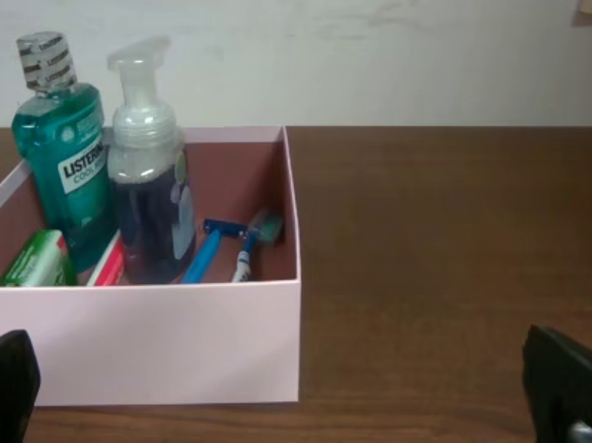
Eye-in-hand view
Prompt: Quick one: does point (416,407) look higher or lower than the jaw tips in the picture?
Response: Lower.

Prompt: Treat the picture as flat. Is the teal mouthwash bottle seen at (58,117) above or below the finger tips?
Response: Above.

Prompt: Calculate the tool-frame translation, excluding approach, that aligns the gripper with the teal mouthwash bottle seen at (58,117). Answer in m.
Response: Left: 0.140 metres, down: 0.023 metres.

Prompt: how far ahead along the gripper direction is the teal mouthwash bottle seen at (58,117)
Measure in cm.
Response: About 23.5 centimetres.

